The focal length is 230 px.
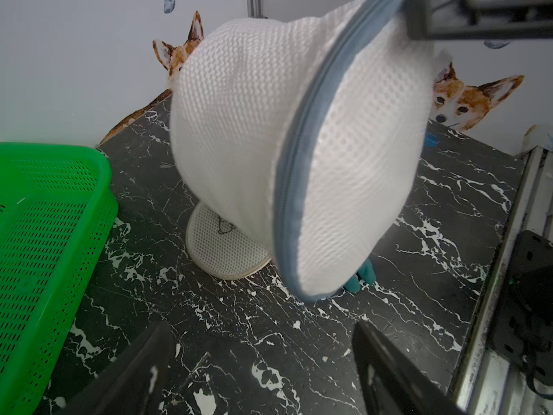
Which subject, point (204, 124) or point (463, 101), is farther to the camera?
point (463, 101)

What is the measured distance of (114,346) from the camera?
1.020 feet

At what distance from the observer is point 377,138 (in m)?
0.104

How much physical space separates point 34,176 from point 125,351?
1.677ft

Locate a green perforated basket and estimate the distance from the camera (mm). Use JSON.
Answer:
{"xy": [10, 252], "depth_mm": 361}

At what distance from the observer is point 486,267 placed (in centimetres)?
38.5

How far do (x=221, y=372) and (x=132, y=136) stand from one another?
0.469 m

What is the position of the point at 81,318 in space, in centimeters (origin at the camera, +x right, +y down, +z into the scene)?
(-28.6, 15.2, 32.4)

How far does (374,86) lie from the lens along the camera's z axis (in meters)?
0.097

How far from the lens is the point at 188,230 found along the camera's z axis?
15.25 inches

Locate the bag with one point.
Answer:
[298,143]

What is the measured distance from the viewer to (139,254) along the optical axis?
0.372m

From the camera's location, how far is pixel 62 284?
0.867 ft

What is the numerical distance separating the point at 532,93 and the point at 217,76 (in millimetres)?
614

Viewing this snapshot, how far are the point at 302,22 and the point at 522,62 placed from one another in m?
0.556

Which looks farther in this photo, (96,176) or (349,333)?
(96,176)

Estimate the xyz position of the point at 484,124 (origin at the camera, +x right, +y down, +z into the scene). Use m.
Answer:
(0.453, -0.170, 0.533)

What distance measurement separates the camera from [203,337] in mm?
323

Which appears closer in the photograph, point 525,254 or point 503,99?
point 525,254
